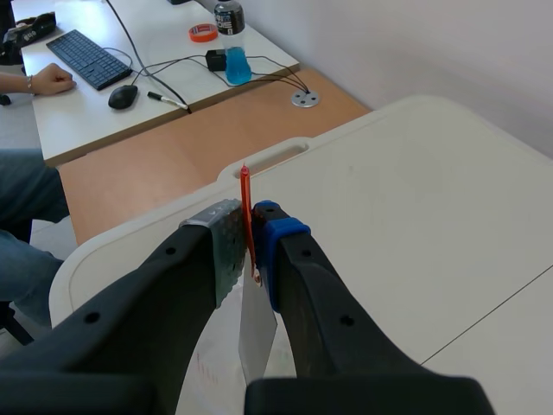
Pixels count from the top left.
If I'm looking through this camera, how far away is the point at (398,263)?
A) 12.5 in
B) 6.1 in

A

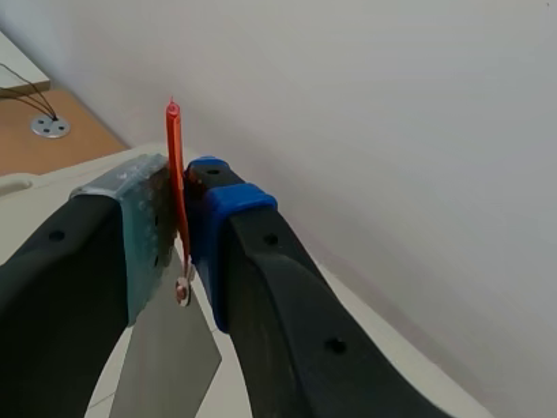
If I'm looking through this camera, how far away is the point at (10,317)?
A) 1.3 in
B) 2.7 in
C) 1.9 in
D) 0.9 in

B

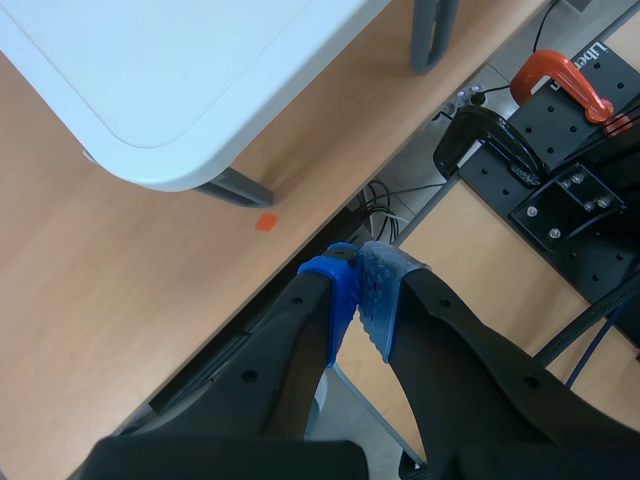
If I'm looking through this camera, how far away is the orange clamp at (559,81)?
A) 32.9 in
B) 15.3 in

B

